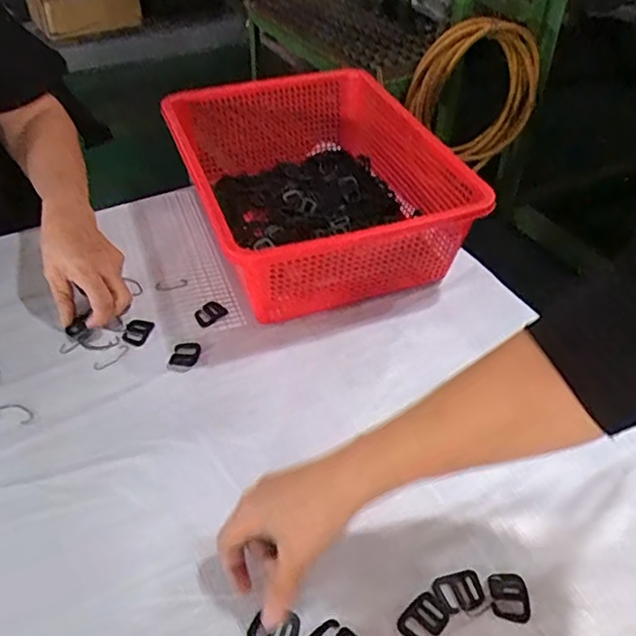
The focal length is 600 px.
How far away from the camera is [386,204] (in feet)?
2.449

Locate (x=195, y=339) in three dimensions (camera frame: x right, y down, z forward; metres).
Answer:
(-0.124, 0.022, 0.607)

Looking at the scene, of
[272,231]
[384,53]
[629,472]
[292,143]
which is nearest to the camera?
[629,472]

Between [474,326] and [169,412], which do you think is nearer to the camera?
[169,412]

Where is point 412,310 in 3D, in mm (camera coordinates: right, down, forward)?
(102, -8, 644)

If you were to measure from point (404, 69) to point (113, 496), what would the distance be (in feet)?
4.262

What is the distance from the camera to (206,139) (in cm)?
78.0

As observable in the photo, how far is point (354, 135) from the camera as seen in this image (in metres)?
0.828

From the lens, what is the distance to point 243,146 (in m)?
0.814

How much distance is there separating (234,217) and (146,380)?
0.910 feet

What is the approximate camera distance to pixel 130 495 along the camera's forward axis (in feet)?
1.588

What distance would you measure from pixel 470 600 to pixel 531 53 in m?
1.434

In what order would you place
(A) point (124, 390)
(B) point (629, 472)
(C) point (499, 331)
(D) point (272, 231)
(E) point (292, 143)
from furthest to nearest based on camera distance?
(E) point (292, 143)
(D) point (272, 231)
(C) point (499, 331)
(A) point (124, 390)
(B) point (629, 472)

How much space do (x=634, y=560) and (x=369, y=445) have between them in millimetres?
241

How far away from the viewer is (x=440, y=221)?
22.45 inches

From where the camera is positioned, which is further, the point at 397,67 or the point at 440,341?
the point at 397,67

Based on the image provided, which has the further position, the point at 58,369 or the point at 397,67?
the point at 397,67

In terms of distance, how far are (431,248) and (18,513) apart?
44.3 cm

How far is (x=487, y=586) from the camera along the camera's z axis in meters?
0.432

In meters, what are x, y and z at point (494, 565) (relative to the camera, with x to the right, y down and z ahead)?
(0.131, 0.184, 0.443)

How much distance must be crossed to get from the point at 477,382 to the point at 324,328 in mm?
278

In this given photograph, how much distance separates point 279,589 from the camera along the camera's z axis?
1.296ft

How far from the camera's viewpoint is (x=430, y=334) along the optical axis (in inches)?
24.08
